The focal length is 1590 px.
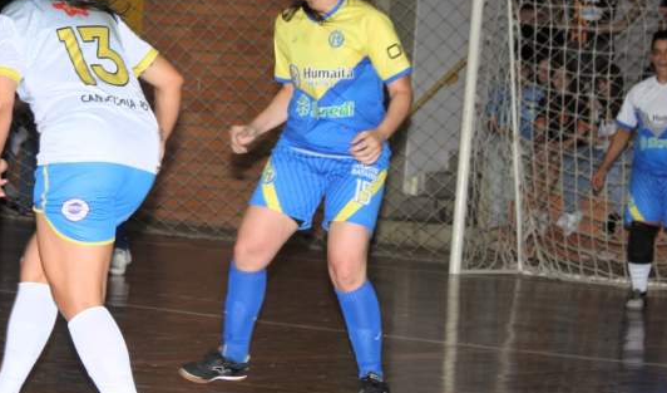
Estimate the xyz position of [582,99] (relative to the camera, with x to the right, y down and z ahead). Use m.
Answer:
(2.19, -0.85, 14.15)

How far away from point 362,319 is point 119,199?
71.2 inches

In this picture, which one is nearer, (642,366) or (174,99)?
(174,99)

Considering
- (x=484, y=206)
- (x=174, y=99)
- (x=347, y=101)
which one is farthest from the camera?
(x=484, y=206)

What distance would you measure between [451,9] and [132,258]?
15.9ft

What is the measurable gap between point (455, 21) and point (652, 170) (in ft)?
14.9

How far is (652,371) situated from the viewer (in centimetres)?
817

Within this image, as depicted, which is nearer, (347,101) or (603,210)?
(347,101)

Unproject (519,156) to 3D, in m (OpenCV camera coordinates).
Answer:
(1.55, -0.33, 13.32)

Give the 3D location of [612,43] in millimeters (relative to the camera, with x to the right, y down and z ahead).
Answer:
(2476, -1360, 14256)

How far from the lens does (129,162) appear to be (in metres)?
5.02

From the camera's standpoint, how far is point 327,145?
21.5 ft

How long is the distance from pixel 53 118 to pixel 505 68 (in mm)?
8731

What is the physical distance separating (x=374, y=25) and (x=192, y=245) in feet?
25.1

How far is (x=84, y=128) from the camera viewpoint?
4948mm

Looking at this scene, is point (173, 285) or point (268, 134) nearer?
point (173, 285)

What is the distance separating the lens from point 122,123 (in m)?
5.03

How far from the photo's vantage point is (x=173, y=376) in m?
6.93

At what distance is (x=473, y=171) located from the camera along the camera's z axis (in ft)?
44.0

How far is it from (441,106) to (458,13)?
0.93 metres

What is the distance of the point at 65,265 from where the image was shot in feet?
16.3

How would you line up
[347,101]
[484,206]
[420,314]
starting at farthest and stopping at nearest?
[484,206]
[420,314]
[347,101]

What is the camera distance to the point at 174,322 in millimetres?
8768
